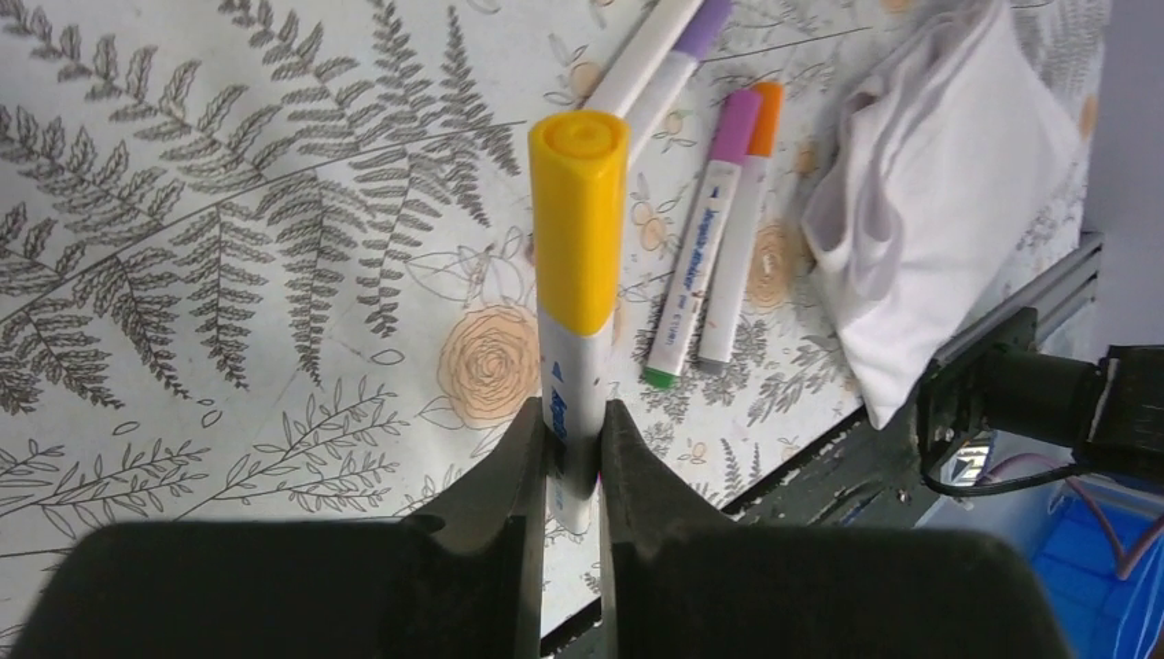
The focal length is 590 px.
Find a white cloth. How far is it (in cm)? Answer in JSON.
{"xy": [960, 136], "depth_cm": 31.0}
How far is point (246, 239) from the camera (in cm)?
14.4
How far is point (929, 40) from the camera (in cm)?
30.8
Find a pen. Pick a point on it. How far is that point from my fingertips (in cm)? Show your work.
Where the fingertips would meet: at (574, 412), depth: about 14.9 cm
Pen: at (737, 117), depth: about 23.3 cm
Ahead = object depth - fingertip depth = 23.3 - 14.9 = 8.4 cm
Right of the fingertips: about 6.3 cm
Down from the fingertips: about -10.6 cm
Total distance = sqrt(ahead^2 + right^2 + down^2) = sqrt(8.4^2 + 6.3^2 + (-10.6)^2) = 14.9 cm
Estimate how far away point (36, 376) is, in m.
0.125
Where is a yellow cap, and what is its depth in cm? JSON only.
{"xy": [579, 140], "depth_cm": 6.6}
